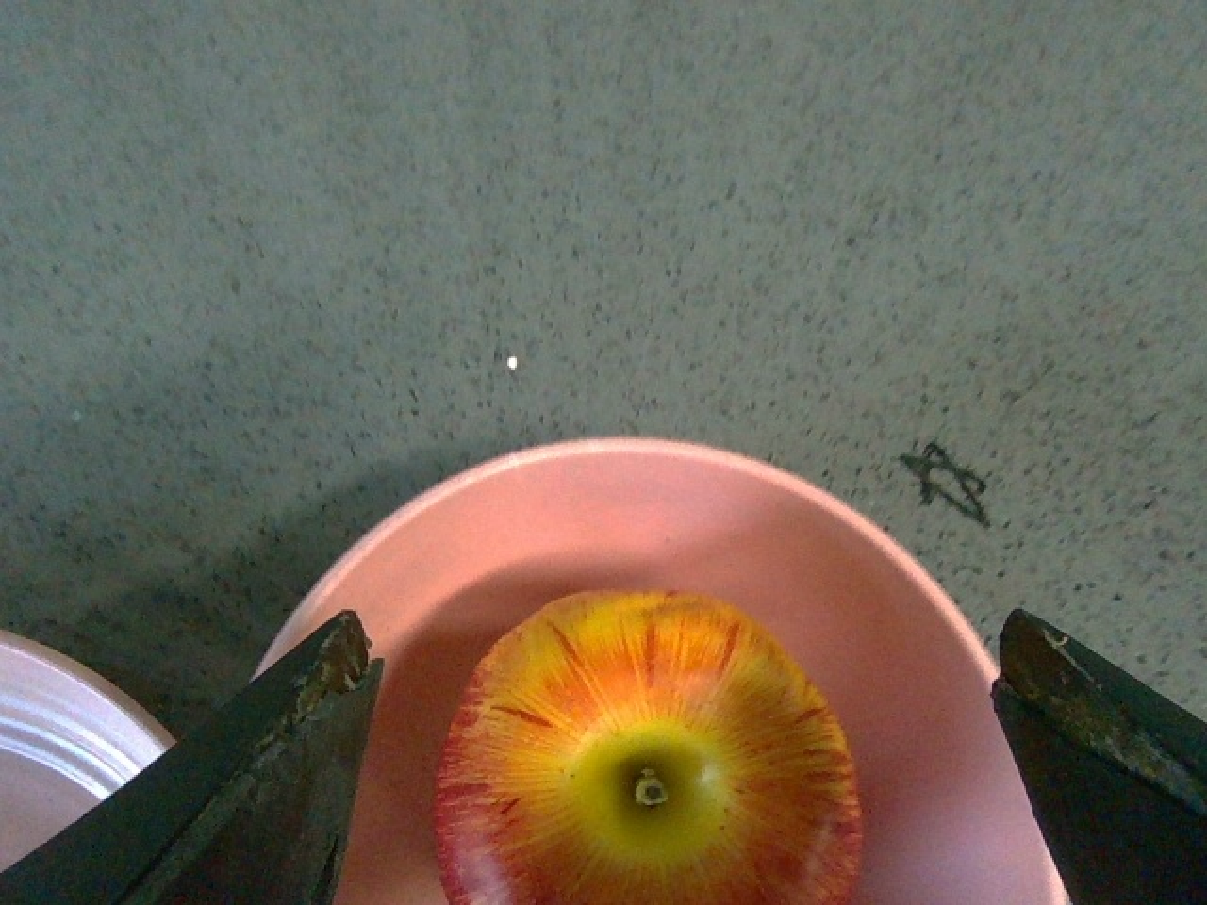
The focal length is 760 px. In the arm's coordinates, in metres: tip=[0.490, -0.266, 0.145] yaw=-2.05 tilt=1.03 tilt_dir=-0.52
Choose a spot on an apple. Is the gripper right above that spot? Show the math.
Apple: pixel (644, 755)
Where the gripper would land: (650, 652)
Error right in the image ≈ 0.000 m
Error up in the image ≈ -0.015 m
Image right, in the arm's axes = (cos(yaw), sin(yaw)) = (cos(-2.05), sin(-2.05)) = (-0.461, -0.887)
Image up, in the arm's axes = (-sin(yaw), cos(yaw)) = (0.887, -0.461)
Move = error right × image right + error up × image up = 0.000 × (-0.461, -0.887) + (-0.015) × (0.887, -0.461) = (-0.013, 0.007) m
New position = tip + move = (0.490, -0.266) + (-0.013, 0.007) = (0.477, -0.259) m
Length of the move = √((-0.013)² + 0.007²) = 0.015 m
Lined up (within 0.02 m)? 0.015 < 0.02, so yes
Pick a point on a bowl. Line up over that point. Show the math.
Bowl: pixel (542, 523)
Where the gripper would land: (650, 652)
Error right in the image ≈ -0.017 m
Error up in the image ≈ 0.032 m
Image right, in the arm's axes = (cos(yaw), sin(yaw)) = (cos(-2.05), sin(-2.05)) = (-0.461, -0.887)
Image up, in the arm's axes = (-sin(yaw), cos(yaw)) = (0.887, -0.461)
Move = error right × image right + error up × image up = -0.017 × (-0.461, -0.887) + 0.032 × (0.887, -0.461) = (0.036, 0.000) m
New position = tip + move = (0.490, -0.266) + (0.036, 0.000) = (0.526, -0.266) m
Length of the move = √(0.036² + 0.000²) = 0.036 m
Already lined up (within 0.02 m)? 0.036 ≥ 0.02, so no
